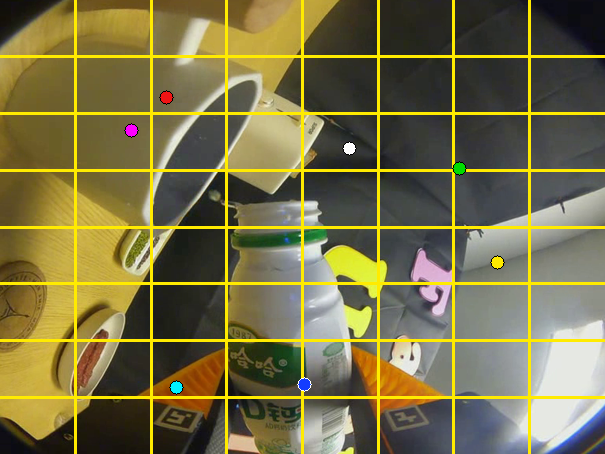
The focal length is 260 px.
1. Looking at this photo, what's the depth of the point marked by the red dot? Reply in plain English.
The point marked by the red dot appears at a camera distance of 0.064 metres.
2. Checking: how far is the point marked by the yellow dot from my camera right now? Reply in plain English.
The scene depth at the point marked by the yellow dot is 1.885 metres.
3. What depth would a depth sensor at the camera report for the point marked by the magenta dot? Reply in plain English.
The point marked by the magenta dot appears at a camera distance of 0.064 metres.
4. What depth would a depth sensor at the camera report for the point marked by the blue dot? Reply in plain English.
The point marked by the blue dot lies at roughly 0.085 metres from the camera.
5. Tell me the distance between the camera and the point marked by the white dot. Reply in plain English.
The camera is separated from the point marked by the white dot by 1.079 metres.
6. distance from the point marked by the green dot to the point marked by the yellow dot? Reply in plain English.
Between the point marked by the green dot and the point marked by the yellow dot, the distance is 1.558 metres.
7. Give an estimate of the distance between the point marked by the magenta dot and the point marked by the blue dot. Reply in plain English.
The Euclidean distance from the point marked by the magenta dot to the point marked by the blue dot measures 0.122 metres.
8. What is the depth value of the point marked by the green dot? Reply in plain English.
The camera sees the point marked by the green dot at a depth of 0.989 metres.
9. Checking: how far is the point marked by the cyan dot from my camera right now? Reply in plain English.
From where the picture was taken, the point marked by the cyan dot is about 0.082 metres away.
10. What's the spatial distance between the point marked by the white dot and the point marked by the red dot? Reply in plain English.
distance from the point marked by the white dot to the point marked by the red dot is roughly 1.102 metres
